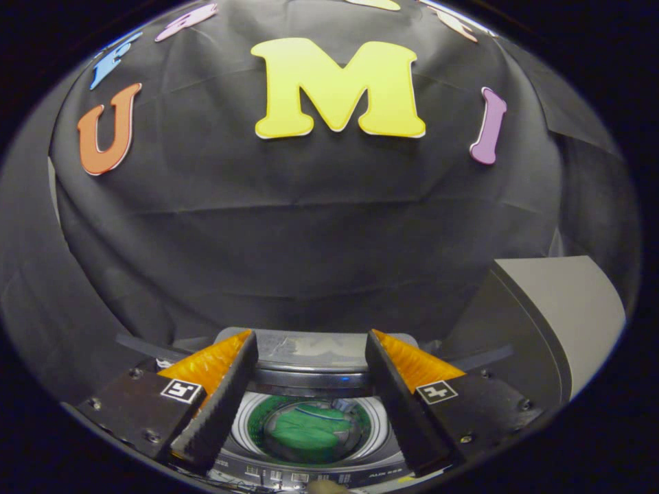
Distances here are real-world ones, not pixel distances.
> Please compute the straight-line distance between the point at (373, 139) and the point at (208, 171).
31.4 cm
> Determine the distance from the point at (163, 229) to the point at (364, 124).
49.3 cm
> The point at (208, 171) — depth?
35.1 cm
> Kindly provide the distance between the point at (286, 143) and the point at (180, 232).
32.0 cm
